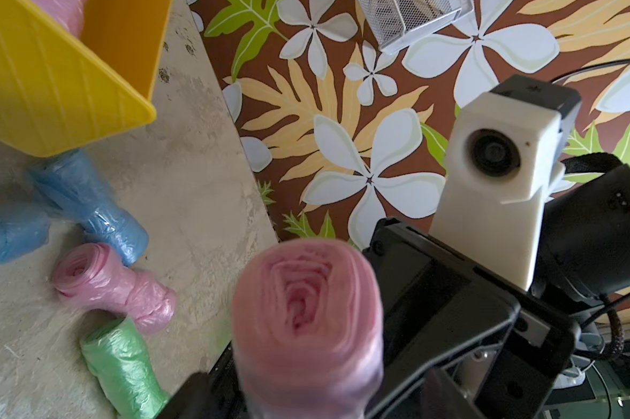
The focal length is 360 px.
1. Check: the pink roll @ (91, 279) lies to the left of the end effector? Reply YES or NO.
YES.
2. How far should the end effector advance along its axis to be level with the green roll @ (113, 348)? (in cm)
Depth-wise, along the approach, the green roll @ (113, 348) lies in front of the fingers by 13.7 cm.
3. How far should the end effector advance along its axis to be level with the pink roll @ (91, 279)? (in cm)
The forward distance from the fingertips along the tool axis to the pink roll @ (91, 279) is 15.4 cm.
4. With respect to the gripper, is the green roll @ (113, 348) located on the left or on the right?
The green roll @ (113, 348) is positioned to the gripper's left.
